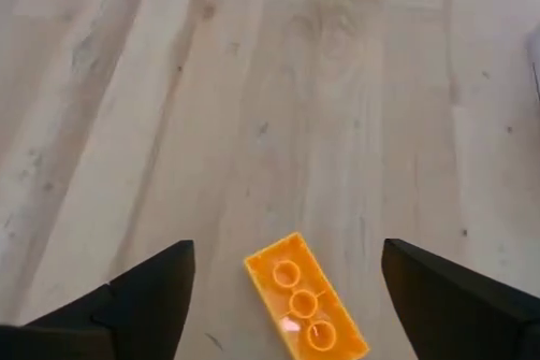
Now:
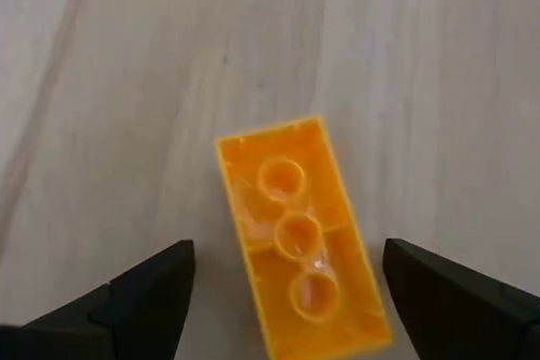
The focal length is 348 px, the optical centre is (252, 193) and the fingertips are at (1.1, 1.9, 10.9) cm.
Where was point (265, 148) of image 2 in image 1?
[273, 257]
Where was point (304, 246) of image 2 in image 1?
[308, 310]
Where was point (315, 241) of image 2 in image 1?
[313, 305]
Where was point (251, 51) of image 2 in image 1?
[264, 186]
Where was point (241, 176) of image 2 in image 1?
[263, 276]
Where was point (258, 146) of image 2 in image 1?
[268, 256]
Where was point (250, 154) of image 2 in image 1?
[265, 262]
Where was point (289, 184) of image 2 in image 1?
[291, 275]
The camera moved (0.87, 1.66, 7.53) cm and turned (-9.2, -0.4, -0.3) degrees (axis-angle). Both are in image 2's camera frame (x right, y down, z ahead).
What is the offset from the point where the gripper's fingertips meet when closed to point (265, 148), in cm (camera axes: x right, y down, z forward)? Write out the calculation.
Same point in image 1: (273, 257)
Lens distortion: small
Without the rotation = (273, 257) rotated by (9.2, 0.4, 0.3) degrees = (275, 201)
Disparity in y = 201 − 148 = 53 px
Pixels from centre = 201 − 193 = 8 px
Depth = (focal length × move down − pixels from centre × move ahead) ÷ disparity = (348 × 1.66 − 8 × 7.53) ÷ 53 = (577.68 − 60.24) ÷ 53 = 517.44 ÷ 53 = 9.8 cm
Right of the camera = (x − centre x) × depth ÷ focal length = (265 − 252) × 9.8 ÷ 348 = 0.4 cm
Down from the camera = (y − centre y) × depth ÷ focal length = (148 − 193) × 9.8 ÷ 348 = -1.3 cm
From the fingertips = (right, down, depth) − fingertips = (0.4, -1.3, 9.8) − (1.1, 1.9, 10.9) = (-0.7, -3.2, -1.1) cm
Between the fingers? no
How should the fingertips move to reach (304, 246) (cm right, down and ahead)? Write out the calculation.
Same point in image 1: (308, 310)
Lens distortion: too large to triangulate
Depth ≈ 9.4 cm
Right of the camera = (x − centre x) × depth ÷ focal length = (304 − 252) × 9.4 ÷ 348 = 1.4 cm
Down from the camera = (y − centre y) × depth ÷ focal length = (246 − 193) × 9.4 ÷ 348 = 1.4 cm
From the fingertips = (right, down, depth) − fingertips = (1.4, 1.4, 9.4) − (1.1, 1.9, 10.9) = (0.3, -0.5, -1.5) cm
Between the fingers? yes
